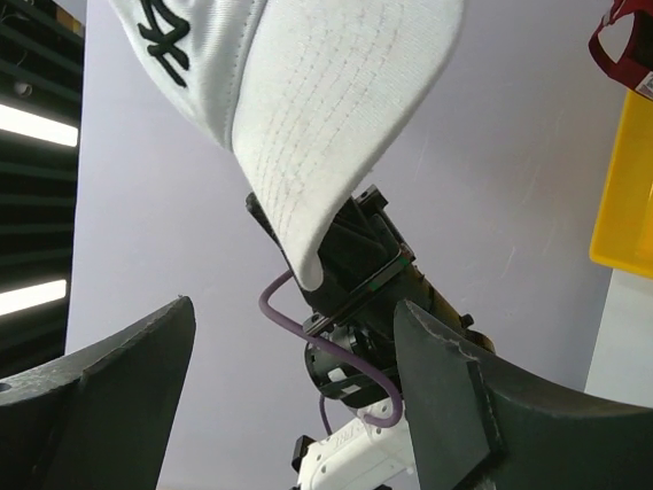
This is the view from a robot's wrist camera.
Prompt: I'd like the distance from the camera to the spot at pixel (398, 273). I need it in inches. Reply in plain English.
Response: The spot at pixel (398, 273) lies at roughly 10.8 inches from the camera.

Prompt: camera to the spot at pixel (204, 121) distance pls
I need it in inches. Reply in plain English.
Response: The distance from the camera to the spot at pixel (204, 121) is 7.6 inches.

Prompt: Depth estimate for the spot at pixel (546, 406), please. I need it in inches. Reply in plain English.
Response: As far as I can tell, the spot at pixel (546, 406) is 2.6 inches from the camera.

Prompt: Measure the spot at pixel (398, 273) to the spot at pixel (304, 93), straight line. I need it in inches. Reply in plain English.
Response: From the spot at pixel (398, 273) to the spot at pixel (304, 93) it is 5.8 inches.

